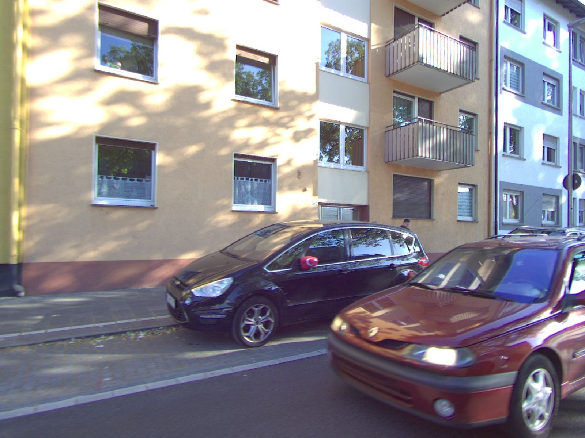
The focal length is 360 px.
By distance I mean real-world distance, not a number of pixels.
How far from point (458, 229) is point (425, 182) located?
2470 mm

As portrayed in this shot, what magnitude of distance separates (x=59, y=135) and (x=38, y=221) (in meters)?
1.74

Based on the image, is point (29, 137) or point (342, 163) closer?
point (29, 137)

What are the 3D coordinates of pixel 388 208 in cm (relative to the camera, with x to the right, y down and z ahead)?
(324, -35, 1225)

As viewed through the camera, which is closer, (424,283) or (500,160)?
(424,283)

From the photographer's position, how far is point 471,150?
14.8m

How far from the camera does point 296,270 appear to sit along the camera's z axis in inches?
198

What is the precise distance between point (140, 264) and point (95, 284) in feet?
3.21

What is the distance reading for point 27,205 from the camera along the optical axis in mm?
7002

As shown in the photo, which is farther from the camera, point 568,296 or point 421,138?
point 421,138

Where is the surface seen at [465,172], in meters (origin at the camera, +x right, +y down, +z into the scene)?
(6.89, -1.77, 14.52)

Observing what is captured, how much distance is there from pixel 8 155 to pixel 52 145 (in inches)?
31.6

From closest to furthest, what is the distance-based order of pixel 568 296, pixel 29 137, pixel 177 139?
pixel 568 296 < pixel 29 137 < pixel 177 139

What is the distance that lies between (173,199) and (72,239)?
2.24 m

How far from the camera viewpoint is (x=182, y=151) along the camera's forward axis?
8610 mm

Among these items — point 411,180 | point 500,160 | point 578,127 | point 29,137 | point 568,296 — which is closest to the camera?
point 568,296

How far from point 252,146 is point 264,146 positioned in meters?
0.35

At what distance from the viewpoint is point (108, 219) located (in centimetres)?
778

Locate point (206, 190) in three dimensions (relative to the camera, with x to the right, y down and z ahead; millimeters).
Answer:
(-2156, -683, 8919)

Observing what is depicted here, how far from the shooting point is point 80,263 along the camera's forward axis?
24.5 ft

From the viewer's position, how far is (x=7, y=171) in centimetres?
665

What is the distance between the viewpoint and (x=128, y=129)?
7972 millimetres

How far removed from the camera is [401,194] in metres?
12.7
